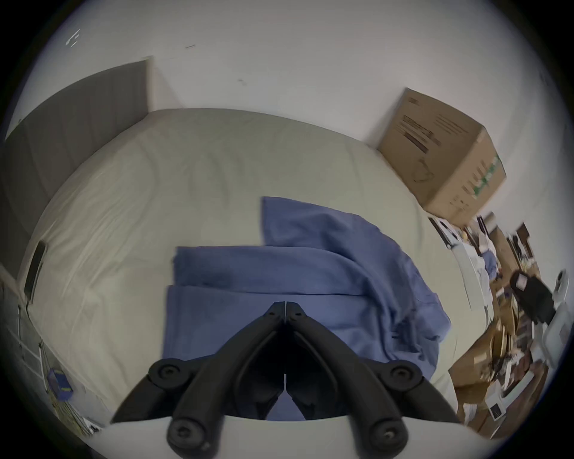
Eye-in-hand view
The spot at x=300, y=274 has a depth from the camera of 257 millimetres.
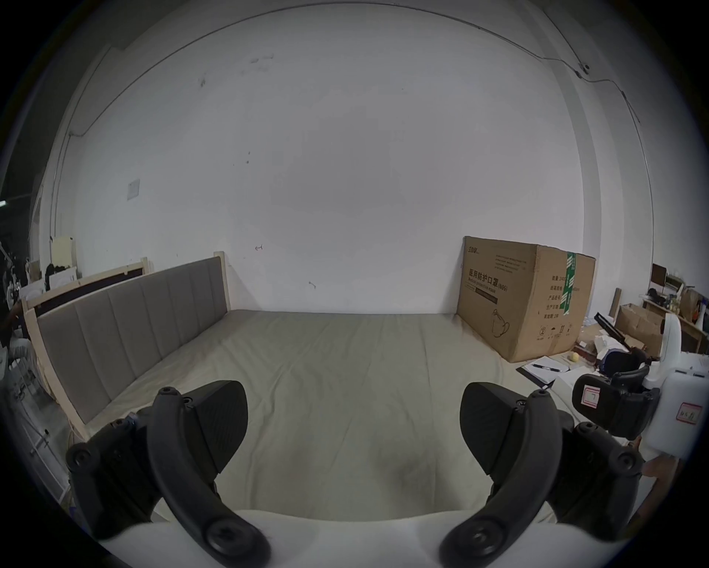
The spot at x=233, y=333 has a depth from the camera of 914 millimetres.
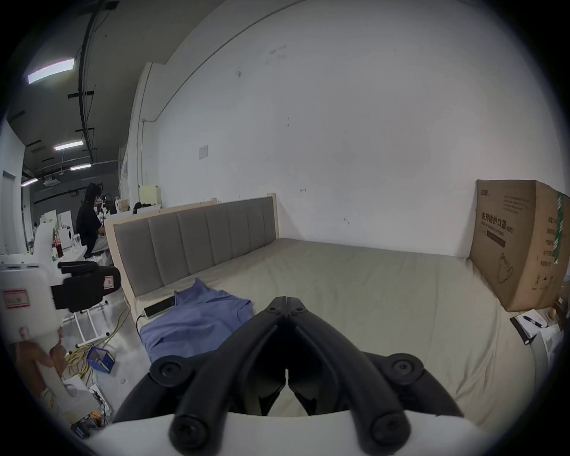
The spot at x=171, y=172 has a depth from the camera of 2603 millimetres.
